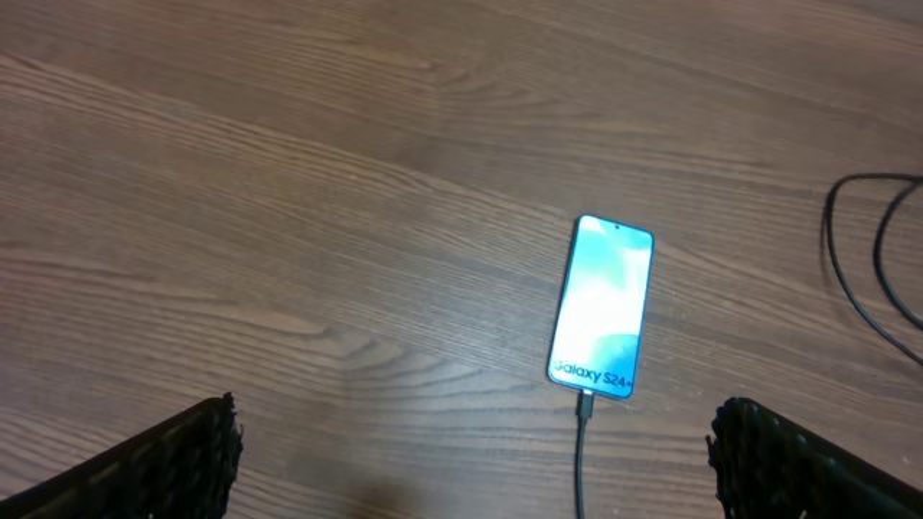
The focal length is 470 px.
Would a 100 mm slot accommodate the phone at pixel column 594, row 355 widthwise?
Options: Yes | No
Yes
The phone at pixel column 594, row 355 length?
Options: 155 mm | 1394 mm | 671 mm | 322 mm
155 mm
At what distance from the camera does the phone at pixel column 594, row 355 appear?
Options: 149 mm | 405 mm | 245 mm | 667 mm
405 mm
